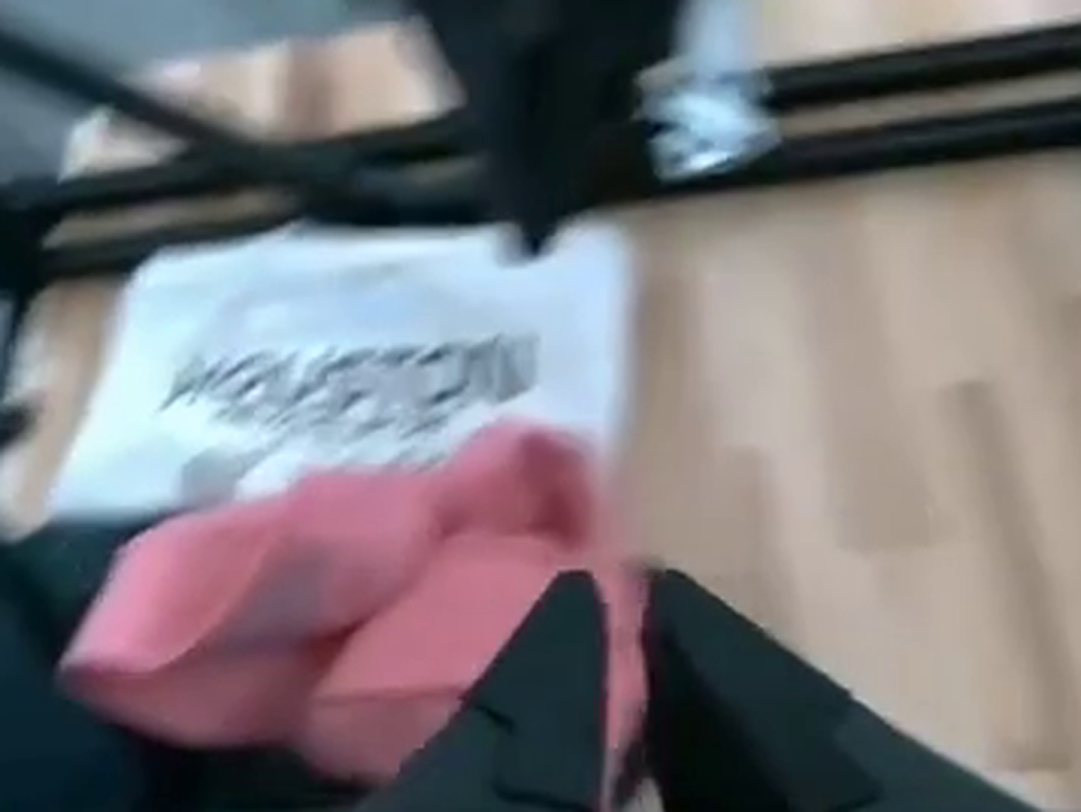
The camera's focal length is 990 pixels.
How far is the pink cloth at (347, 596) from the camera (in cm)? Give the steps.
Physical span ≈ 10.1 cm
Endpoints: (333, 474), (369, 778)
Span in pixels = √((369 − 333)² + (778 − 474)²) = 306 px
Depth = focal length × physical span ÷ span in pixels = 990 × 10.1 ÷ 306 = 32.7 cm
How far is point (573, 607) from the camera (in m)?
0.094
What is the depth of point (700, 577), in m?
0.450
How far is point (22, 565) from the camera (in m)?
0.342
